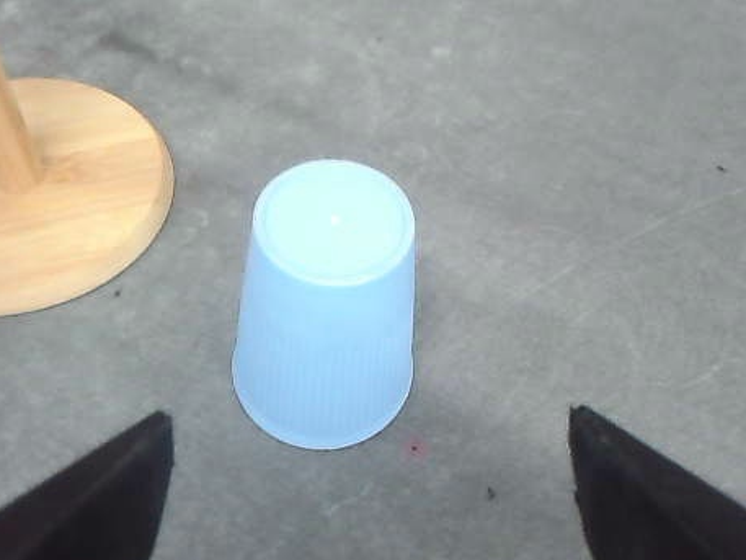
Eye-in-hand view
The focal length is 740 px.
Is the blue cup @ column 322, row 350 more than 50 millimetres wide, edge to edge? Yes.
What distance separates the blue cup @ column 322, row 350 from the camera in mm? A rough figure will do. 266 millimetres or so.
